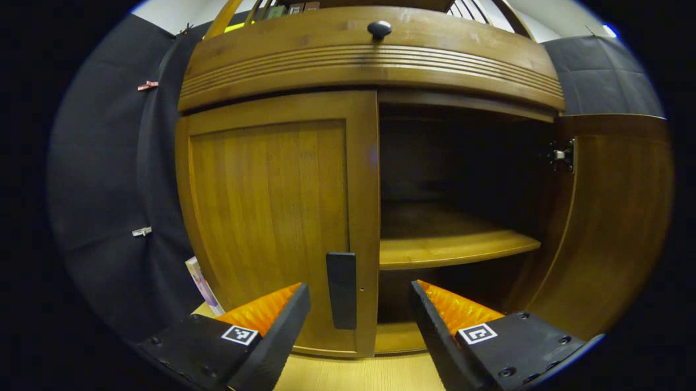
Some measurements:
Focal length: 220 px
Prompt: How far off is point x=432, y=254 from whoever took this picture (centimeters)? Tell me briefly.
Response: Somewhere near 26.1 cm.

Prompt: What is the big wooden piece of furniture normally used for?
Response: It is used for storing things behind its doors and in its drawer.

Prompt: Distance of point x=503, y=254 from the lens (centimeters)? Answer in a sentence.
Response: Point x=503, y=254 sits about 23.5 cm away.

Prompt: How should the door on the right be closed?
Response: Swing it gently on its hinges, keeping fingers clear.

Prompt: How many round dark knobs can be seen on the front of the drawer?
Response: Just one

Prompt: Which of these is closer to the viewer: point x=385, y=231 or the shoe cabinet located at x=372, y=55? Tell me briefly.
Response: the shoe cabinet located at x=372, y=55

Prompt: Which of point x=459, y=186 or point x=375, y=150 is the shorter distance from the camera? Answer in a sentence.
Response: Point x=375, y=150 is closer to the camera.

